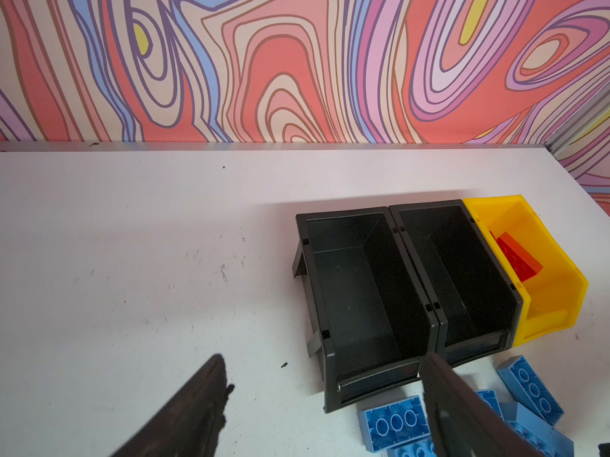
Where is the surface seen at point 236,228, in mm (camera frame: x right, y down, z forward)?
(-93, 0, 364)

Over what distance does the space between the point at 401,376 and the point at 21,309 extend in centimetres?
38.9

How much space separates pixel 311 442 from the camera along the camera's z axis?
252 millimetres

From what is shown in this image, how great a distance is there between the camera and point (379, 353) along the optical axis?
0.299 metres

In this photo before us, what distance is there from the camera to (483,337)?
0.925 feet

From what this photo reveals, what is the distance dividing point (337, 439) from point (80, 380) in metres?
0.249

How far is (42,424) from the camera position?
23.9cm

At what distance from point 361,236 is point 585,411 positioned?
1.141ft

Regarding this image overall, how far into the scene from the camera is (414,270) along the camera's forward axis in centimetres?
27.6

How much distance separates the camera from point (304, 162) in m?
0.451

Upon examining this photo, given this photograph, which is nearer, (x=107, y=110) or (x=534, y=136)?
(x=107, y=110)

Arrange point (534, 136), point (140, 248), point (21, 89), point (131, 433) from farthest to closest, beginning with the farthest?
point (534, 136)
point (21, 89)
point (140, 248)
point (131, 433)

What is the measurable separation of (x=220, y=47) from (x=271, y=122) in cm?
12.9

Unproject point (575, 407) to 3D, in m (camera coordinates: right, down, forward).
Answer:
(0.344, 0.213, 0.301)

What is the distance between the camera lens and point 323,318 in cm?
23.7

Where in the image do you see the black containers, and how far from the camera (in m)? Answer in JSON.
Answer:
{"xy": [352, 277], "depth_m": 0.346}

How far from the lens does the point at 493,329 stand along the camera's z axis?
30.3 centimetres

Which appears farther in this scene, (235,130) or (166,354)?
(235,130)
